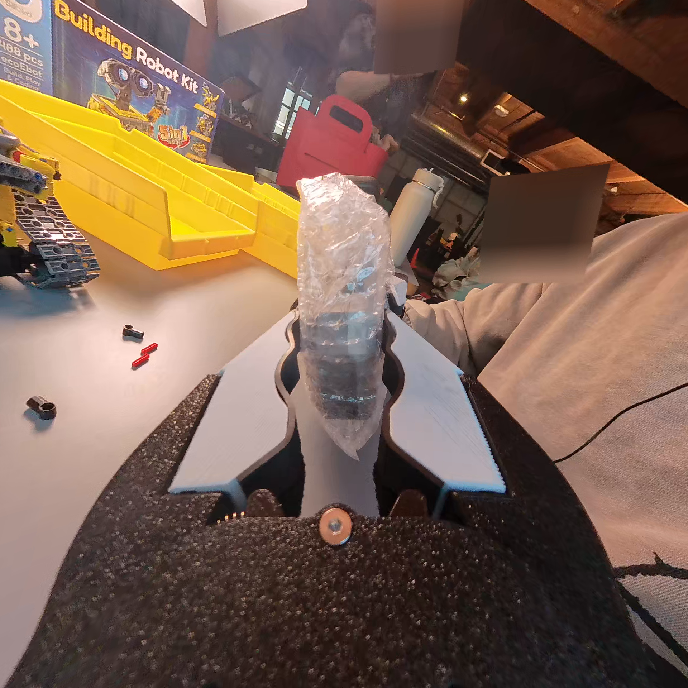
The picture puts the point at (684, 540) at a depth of 0.172 m.
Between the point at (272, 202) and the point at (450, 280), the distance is 2.984 m.
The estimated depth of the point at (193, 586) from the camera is 0.045 m.
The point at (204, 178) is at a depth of 0.492 m.
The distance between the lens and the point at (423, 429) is 0.076 m.
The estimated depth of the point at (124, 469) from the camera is 0.065 m.
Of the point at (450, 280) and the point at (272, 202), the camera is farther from the point at (450, 280).
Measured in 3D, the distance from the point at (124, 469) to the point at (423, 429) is 0.071 m.
